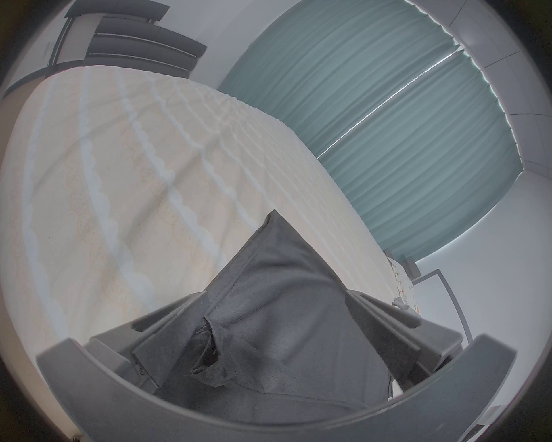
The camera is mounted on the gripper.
Query: The surface at 309,277 nearer to the lens than the surface at 303,222? Return a boolean.
Result: true
Query: Depth reading at the surface at 241,193?
Result: 23.2 cm, roughly.
Query: I'd like the distance from the camera to the surface at 328,127.
Result: Roughly 132.4 cm.
Query: Order the surface at 339,97 and the surface at 157,161 by distance to the camera: which is closest?
Result: Pretty sure it's the surface at 157,161.
Query: distance from camera to the surface at 403,240?
Result: 143.5 cm or so.
